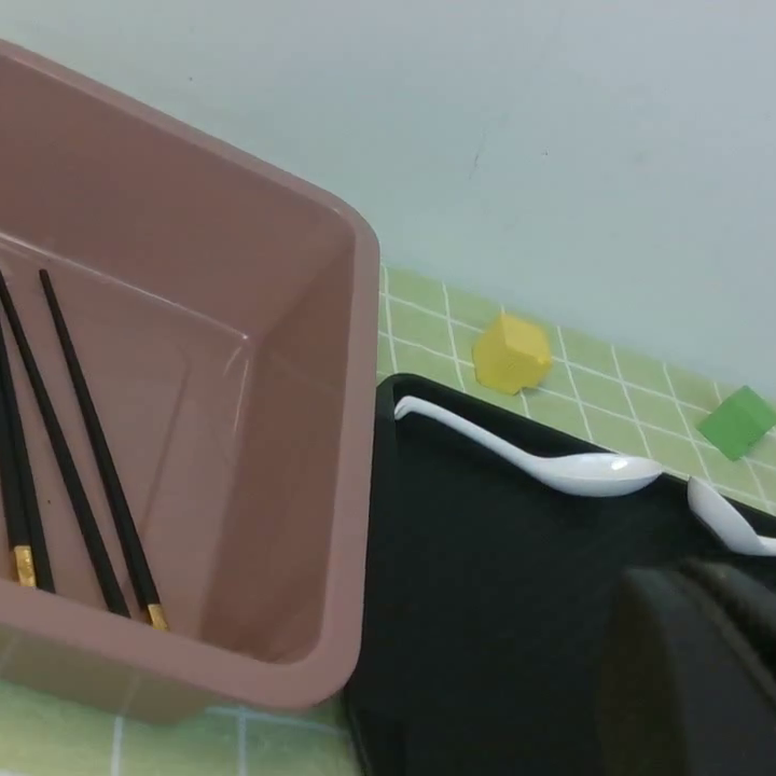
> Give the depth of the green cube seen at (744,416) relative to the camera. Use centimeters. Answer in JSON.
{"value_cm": 68.6}
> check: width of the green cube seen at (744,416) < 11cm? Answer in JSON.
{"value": true}
